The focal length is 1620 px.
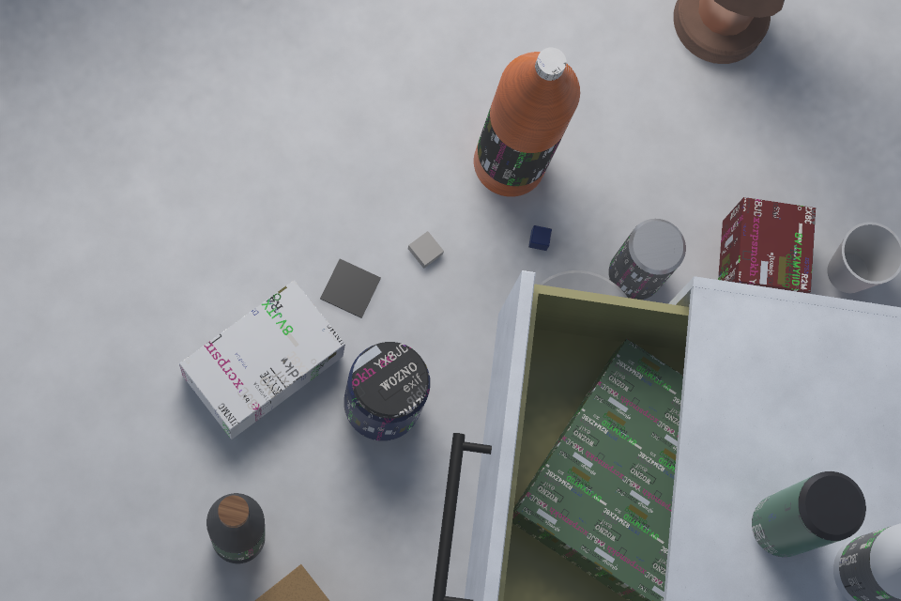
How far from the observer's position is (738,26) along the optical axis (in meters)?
1.975

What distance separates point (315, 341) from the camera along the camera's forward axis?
1.816 m

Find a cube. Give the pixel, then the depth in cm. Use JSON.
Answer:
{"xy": [540, 238], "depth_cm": 192.0}

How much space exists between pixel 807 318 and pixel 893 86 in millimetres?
737

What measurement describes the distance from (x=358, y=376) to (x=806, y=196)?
24.82 inches

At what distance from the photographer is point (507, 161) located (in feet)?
6.041

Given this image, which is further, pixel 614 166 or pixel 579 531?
pixel 614 166

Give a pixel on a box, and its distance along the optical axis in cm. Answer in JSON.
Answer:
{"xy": [613, 478], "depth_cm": 146.2}

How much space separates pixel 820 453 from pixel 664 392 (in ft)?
0.544

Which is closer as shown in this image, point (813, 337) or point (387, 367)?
point (813, 337)

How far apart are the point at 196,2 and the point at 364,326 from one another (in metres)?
0.451

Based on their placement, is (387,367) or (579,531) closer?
(579,531)

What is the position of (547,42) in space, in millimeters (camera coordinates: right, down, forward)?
(120, -319, 2008)

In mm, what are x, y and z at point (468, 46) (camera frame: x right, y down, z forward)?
(23, -312, 1996)

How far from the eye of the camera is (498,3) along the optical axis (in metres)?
2.015

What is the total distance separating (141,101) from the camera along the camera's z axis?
193.4 cm

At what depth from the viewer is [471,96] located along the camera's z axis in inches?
77.94

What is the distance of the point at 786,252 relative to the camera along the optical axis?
187.1 centimetres

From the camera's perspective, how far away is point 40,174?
6.228ft
